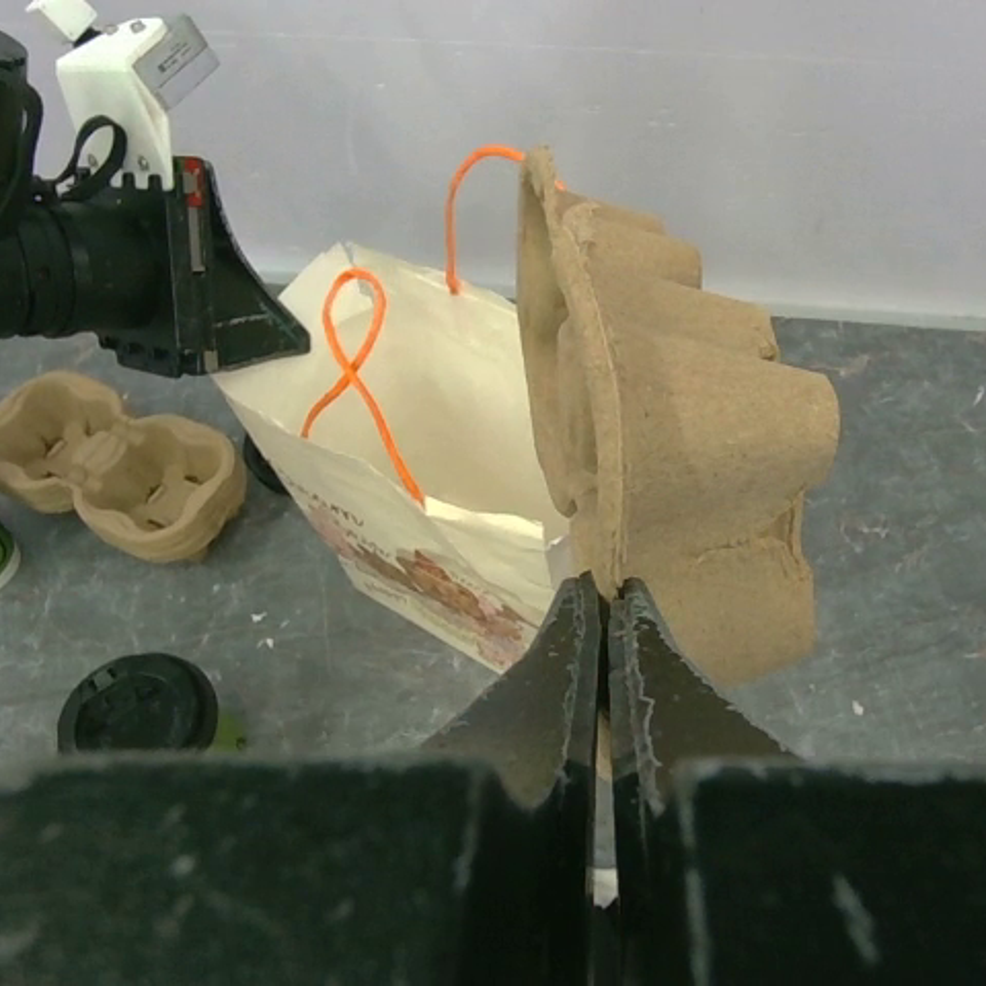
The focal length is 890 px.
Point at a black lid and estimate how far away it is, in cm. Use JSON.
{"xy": [138, 707], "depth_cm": 51.6}
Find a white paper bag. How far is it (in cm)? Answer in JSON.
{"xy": [459, 559], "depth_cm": 45.5}
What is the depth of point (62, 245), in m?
0.361
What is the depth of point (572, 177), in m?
0.767
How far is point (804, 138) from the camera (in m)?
0.710
